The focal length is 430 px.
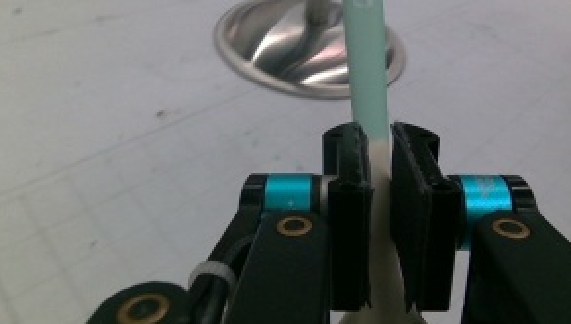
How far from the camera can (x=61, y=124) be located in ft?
0.82

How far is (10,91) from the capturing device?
10.49 inches

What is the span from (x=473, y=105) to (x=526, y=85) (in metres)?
0.07

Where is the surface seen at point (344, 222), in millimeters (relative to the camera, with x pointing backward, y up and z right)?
(-78, -11, 11)

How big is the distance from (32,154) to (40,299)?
8.5 centimetres

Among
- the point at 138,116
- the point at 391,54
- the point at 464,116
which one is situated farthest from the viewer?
the point at 391,54

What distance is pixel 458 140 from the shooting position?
268 mm

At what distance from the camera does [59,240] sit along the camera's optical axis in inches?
7.96

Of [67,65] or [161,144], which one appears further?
[67,65]

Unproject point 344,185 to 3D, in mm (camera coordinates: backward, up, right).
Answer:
(-79, -4, 11)

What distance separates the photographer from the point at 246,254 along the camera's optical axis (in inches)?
2.94

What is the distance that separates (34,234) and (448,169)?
0.705 ft

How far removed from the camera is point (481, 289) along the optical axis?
68 millimetres

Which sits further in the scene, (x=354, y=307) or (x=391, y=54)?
(x=391, y=54)

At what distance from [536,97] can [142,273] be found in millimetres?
300

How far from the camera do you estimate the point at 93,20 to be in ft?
1.07

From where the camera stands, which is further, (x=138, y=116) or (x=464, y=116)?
(x=464, y=116)

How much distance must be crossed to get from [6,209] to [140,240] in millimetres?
63

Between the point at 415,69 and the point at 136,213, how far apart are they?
22.4 cm

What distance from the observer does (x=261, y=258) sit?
64 mm

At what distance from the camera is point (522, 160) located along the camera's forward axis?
0.26 m

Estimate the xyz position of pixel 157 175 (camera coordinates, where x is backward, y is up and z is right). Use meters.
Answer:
(-0.231, -0.007, -0.065)

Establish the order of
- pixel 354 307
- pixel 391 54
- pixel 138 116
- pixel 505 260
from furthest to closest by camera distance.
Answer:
pixel 391 54, pixel 138 116, pixel 354 307, pixel 505 260
